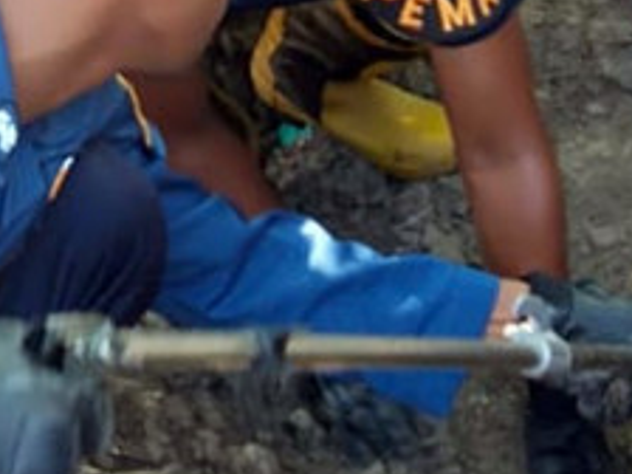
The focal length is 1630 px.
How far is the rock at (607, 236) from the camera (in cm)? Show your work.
Edge pixels: (586, 235), (624, 237)
Real span: about 6.6 cm
Span in the image = sqrt((624 - 586)^2 + (237 - 235)^2) = 38 px
Depth = focal length * real span / span in the image = 1630 * 6.6 / 38 = 283.1 cm
